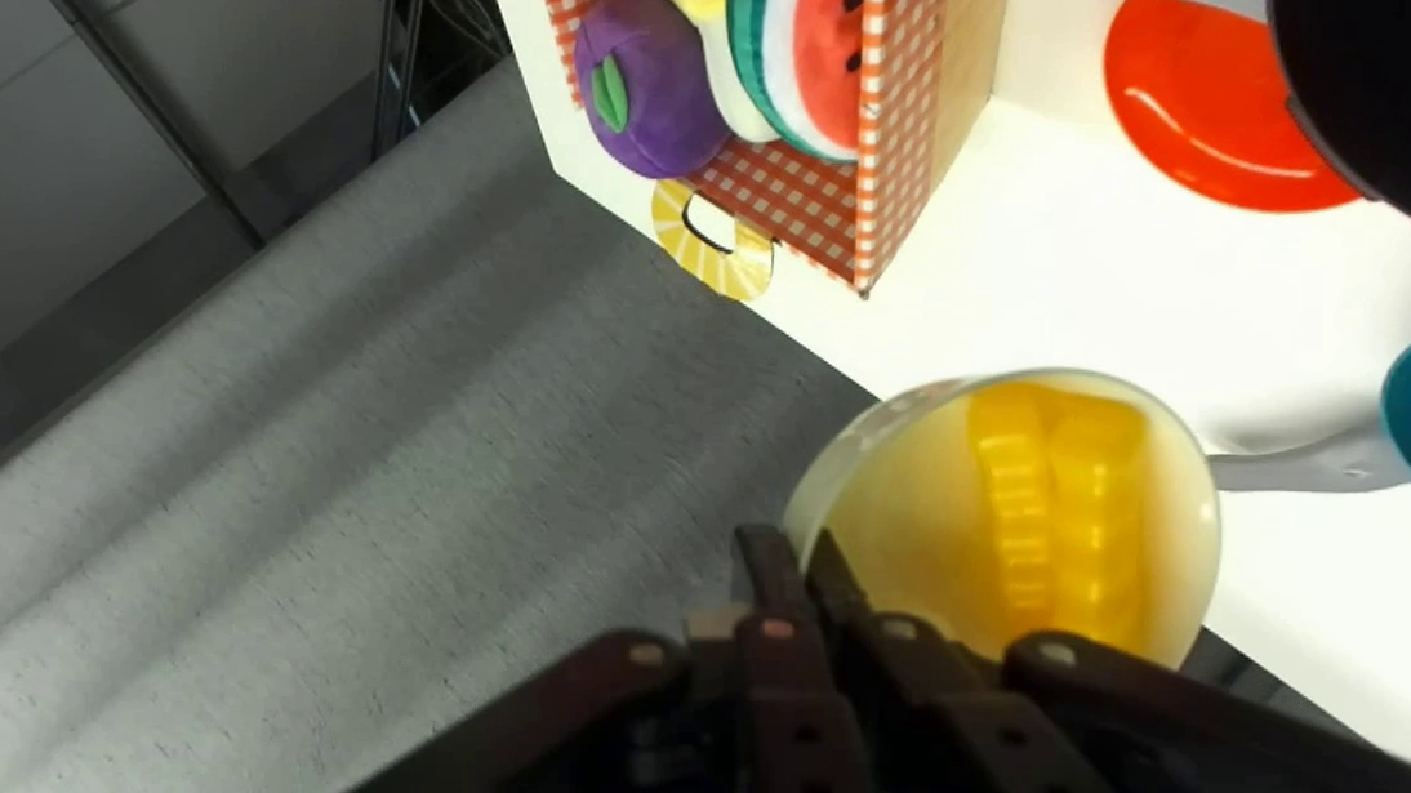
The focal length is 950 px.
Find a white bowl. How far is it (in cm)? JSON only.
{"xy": [904, 517], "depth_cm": 18.5}
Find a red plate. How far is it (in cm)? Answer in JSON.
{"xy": [1205, 123], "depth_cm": 31.7}
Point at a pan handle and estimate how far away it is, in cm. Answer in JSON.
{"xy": [1296, 471], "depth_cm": 38.3}
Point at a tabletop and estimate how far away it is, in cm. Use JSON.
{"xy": [1064, 283], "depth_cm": 44.1}
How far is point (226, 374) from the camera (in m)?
1.48
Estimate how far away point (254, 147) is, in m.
2.59
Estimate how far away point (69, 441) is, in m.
1.46
